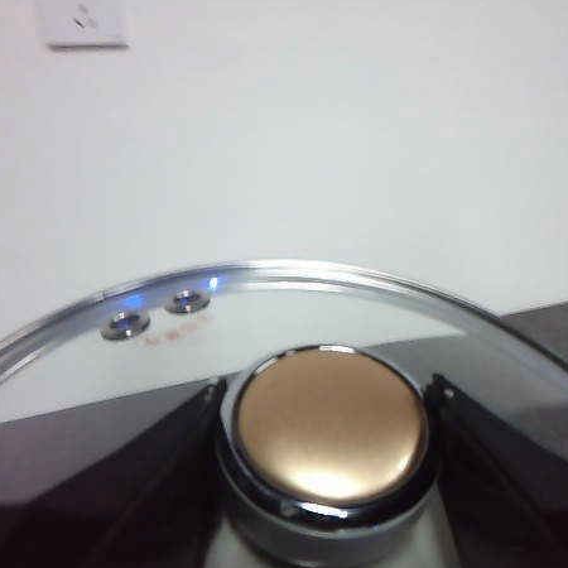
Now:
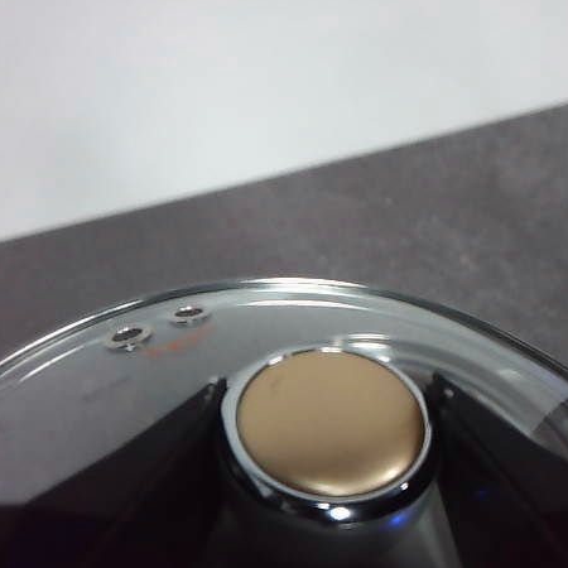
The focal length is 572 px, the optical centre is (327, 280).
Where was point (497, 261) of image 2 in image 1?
hidden
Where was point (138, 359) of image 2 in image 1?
moved
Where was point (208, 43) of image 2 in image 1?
[289, 247]
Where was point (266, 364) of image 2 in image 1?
moved
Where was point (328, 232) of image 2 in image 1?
hidden
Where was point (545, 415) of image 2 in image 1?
hidden
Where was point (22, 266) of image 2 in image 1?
[121, 419]
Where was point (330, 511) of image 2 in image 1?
moved
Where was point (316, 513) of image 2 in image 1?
moved
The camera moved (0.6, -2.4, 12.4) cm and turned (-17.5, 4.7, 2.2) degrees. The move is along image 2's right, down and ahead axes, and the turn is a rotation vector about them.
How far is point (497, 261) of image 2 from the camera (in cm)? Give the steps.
Same point in image 1: hidden, so can't triangulate
Estimated depth ~ 66.1 cm
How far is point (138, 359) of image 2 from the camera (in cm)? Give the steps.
Same point in image 1: it moved, so can't triangulate
Estimated depth ~ 18.4 cm
